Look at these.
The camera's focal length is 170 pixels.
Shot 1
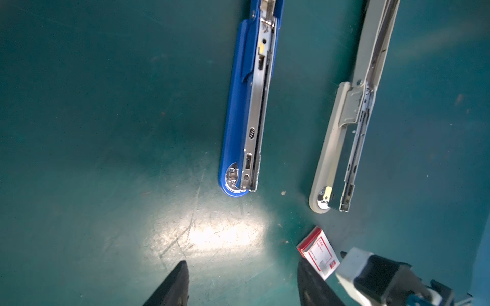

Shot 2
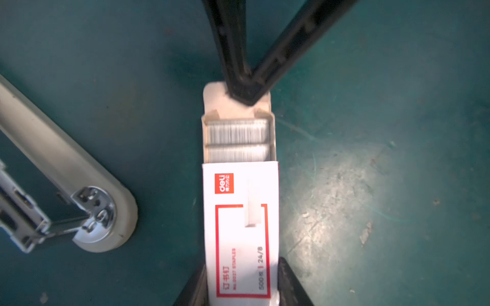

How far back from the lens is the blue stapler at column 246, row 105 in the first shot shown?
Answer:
15.2 centimeters
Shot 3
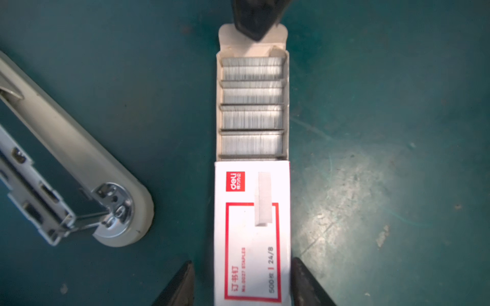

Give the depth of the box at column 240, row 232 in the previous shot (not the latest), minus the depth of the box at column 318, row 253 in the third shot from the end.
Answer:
-14.8 centimeters
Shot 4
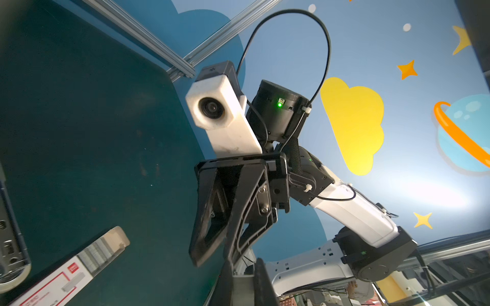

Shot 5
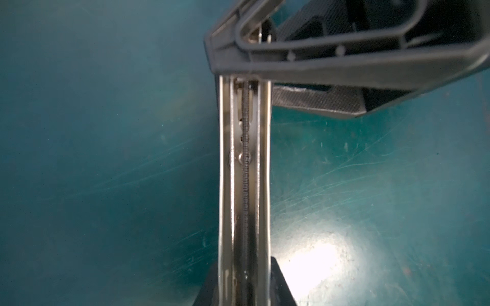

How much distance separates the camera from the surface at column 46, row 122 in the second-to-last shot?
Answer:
26.3 centimeters
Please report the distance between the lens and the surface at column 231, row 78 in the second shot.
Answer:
7.7 centimeters
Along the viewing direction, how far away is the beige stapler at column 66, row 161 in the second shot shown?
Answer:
9.7 centimeters
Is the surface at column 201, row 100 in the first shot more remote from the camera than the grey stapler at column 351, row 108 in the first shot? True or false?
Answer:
False
